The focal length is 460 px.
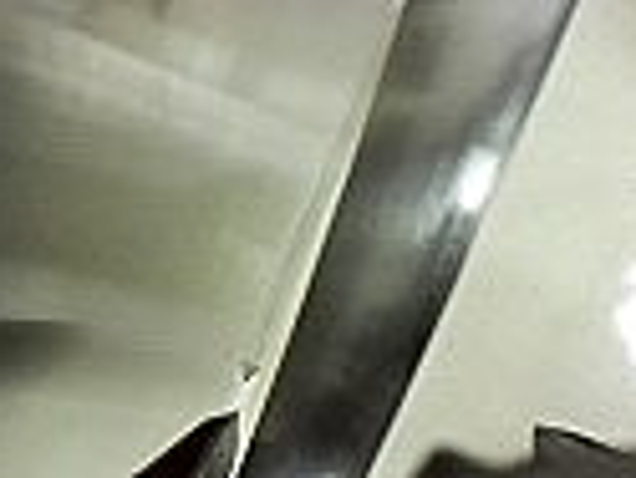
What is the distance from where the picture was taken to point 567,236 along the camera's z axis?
72.3 centimetres

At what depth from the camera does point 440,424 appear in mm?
795

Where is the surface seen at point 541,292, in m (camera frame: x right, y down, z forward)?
(0.358, 0.086, 0.738)

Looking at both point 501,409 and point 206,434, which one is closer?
point 206,434

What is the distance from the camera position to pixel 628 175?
2.296 ft

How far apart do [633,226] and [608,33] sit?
0.291 meters

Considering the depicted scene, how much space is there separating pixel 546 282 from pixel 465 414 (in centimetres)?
26.1

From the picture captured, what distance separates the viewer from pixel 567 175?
0.713m

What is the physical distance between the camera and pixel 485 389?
2.518 ft

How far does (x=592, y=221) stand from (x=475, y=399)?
34.4 cm

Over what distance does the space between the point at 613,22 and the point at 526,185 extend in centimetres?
26.1

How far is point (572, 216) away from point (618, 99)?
0.184 metres

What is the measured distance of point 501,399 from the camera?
0.769 m

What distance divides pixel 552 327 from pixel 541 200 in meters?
0.205

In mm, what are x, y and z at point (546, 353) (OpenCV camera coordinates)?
(369, 185, 743)

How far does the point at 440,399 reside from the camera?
2.581 feet

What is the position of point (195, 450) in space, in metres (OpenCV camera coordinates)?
(-0.025, 0.044, 0.094)

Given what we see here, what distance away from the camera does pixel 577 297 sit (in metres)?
0.726

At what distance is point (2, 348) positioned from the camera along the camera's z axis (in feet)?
0.621
